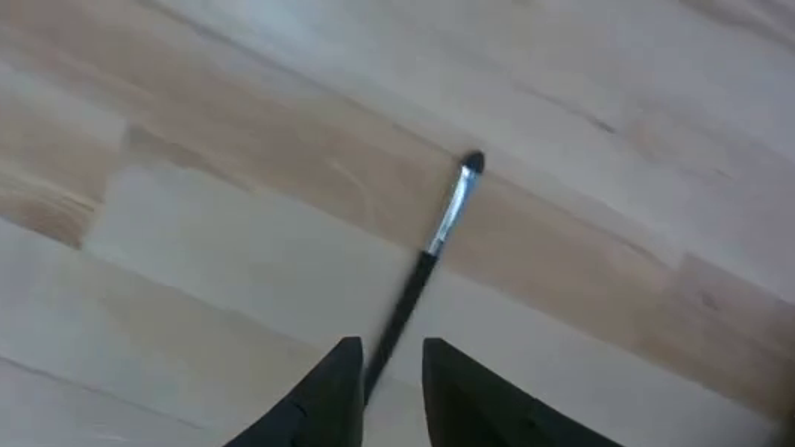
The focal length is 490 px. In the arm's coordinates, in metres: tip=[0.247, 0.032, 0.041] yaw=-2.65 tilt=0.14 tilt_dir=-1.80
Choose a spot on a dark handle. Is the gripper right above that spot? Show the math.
Dark handle: at (425, 262)
Going straight down, the gripper lands at: (361, 283)
Error right in the image ≈ 0.023 m
Error up in the image ≈ 0.006 m
Image right, in the arm's axes = (cos(yaw), sin(yaw)) = (cos(-2.65), sin(-2.65)) = (-0.882, -0.472)
Image up, in the arm's axes = (-sin(yaw), cos(yaw)) = (0.472, -0.882)
Move = error right × image right + error up × image up = 0.023 × (-0.882, -0.472) + 0.006 × (0.472, -0.882) = (-0.017, -0.016) m
Goal = tip + move = (0.247, 0.032) + (-0.017, -0.016) = (0.230, 0.016) m
Distance to move = √((-0.017)² + (-0.016)²) = 0.023 m
Lined up (within 0.02 m)? 0.023 ≥ 0.02, so no
